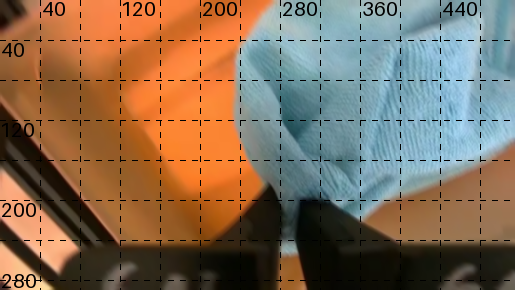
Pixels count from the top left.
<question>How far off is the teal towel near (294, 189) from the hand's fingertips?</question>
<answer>2.4 cm.</answer>
